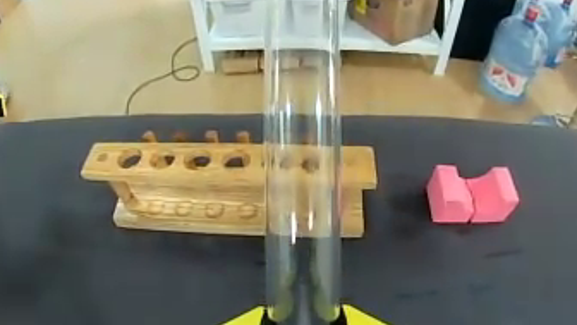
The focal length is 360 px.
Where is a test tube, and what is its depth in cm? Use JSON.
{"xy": [304, 23], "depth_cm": 9.6}
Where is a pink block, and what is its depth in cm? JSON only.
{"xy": [449, 195], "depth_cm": 31.3}
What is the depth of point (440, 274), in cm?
30.7
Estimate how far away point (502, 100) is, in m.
1.593
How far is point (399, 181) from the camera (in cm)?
36.9
